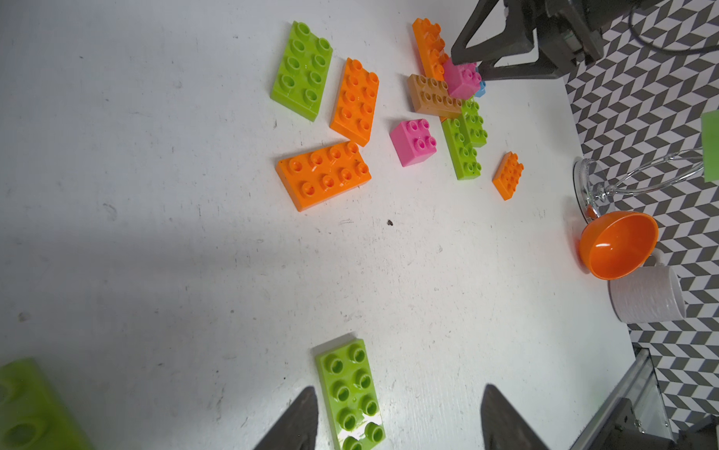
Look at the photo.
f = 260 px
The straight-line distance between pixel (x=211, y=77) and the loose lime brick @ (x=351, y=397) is twenty-one centimetres.
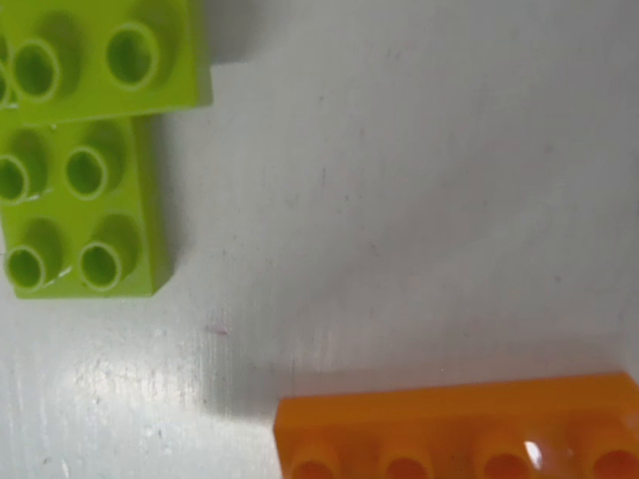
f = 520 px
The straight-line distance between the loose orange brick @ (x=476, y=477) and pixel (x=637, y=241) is five centimetres.
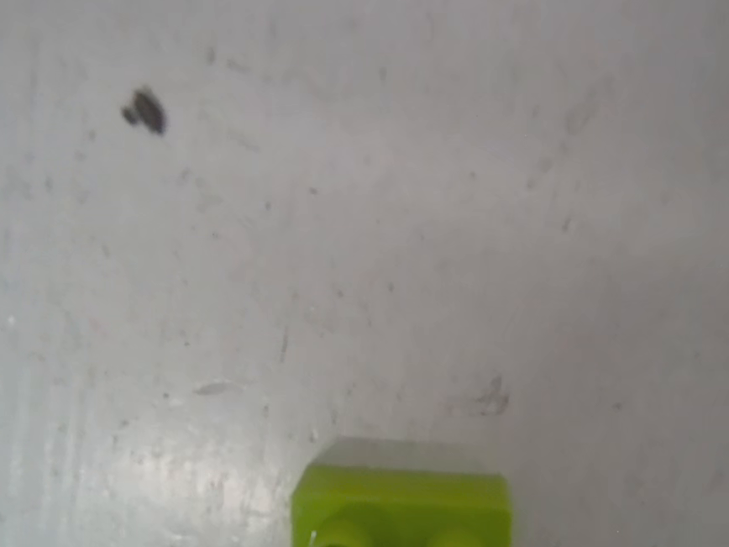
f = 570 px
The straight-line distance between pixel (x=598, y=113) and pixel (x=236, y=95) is five centimetres.
